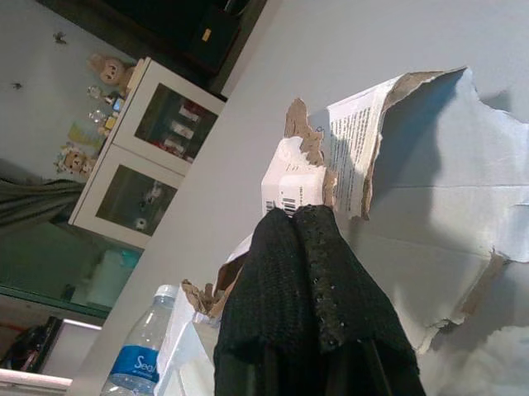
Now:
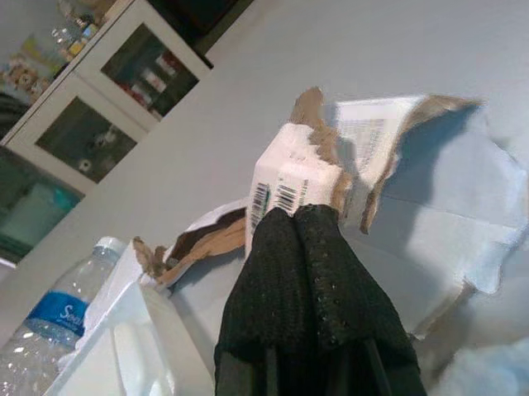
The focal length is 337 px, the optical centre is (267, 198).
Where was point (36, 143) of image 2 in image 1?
[97, 215]
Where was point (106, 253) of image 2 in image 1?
[165, 301]
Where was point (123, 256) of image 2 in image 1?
[177, 299]
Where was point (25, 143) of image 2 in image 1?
[88, 218]
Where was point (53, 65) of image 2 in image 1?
[96, 143]
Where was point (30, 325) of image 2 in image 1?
[113, 380]
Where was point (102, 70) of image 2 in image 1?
[135, 135]
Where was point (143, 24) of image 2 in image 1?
[160, 84]
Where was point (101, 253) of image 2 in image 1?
[161, 302]
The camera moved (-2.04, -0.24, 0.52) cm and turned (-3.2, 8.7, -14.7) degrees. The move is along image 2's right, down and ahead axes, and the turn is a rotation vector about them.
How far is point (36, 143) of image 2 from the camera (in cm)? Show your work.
In image 1: (97, 215)
Lens distortion: small
With the camera's turn undone = (97, 215) rotated by (3.2, -8.7, 14.7) degrees = (31, 142)
Shift in x = 31 - 36 = -5 px, too small to triangulate
Depth ≈ 121.9 cm
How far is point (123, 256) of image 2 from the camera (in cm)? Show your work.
In image 1: (177, 299)
Lens distortion: small
With the camera's turn undone = (177, 299) rotated by (3.2, -8.7, 14.7) degrees = (100, 250)
Shift in x = 100 - 123 = -23 px
Pixels from centre = 100 - 267 = -167 px
Depth = (focal length × move right - pixels from centre × move ahead) / shift = (337 × (-2.04) - (-167) × 0.52) / (-23) = (-687.48 - (-86.84)) / (-23) = -600.64 / (-23) = 26.1 cm
